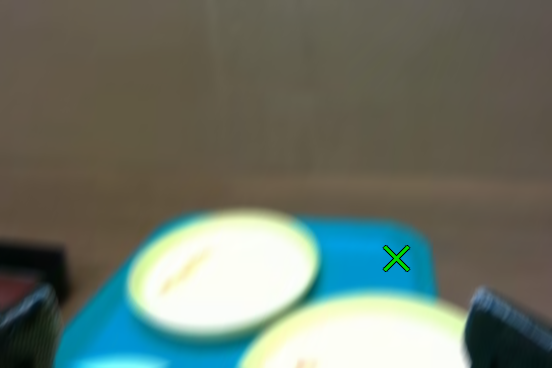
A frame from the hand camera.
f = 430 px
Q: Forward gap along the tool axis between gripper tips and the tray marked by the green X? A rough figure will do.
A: Around 0.28 m.
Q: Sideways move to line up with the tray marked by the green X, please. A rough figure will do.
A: 0.14 m to the right.
